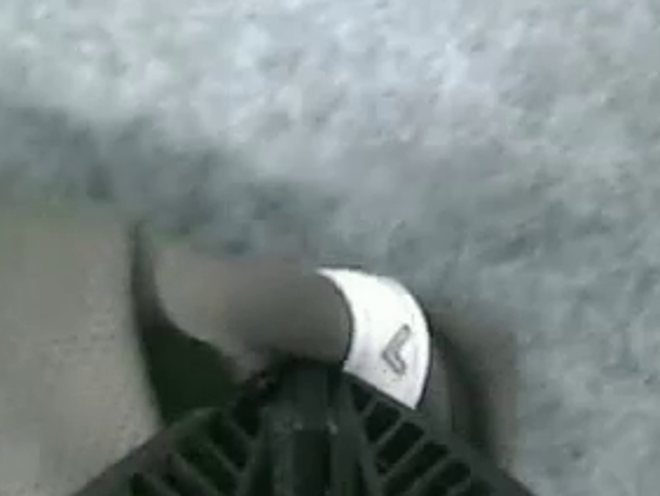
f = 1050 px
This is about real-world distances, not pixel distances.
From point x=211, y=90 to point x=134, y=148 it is 1 centimeter.
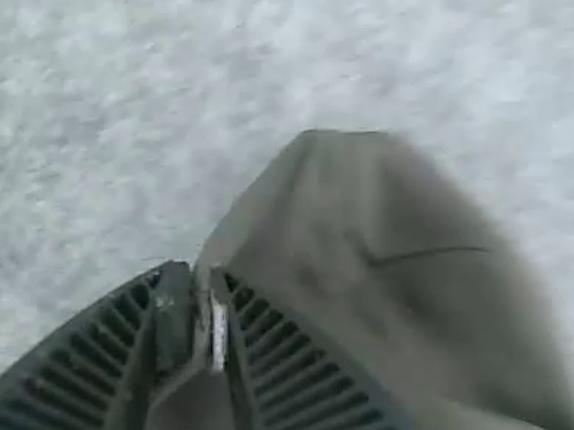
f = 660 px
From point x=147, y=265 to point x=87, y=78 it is 5 centimeters.
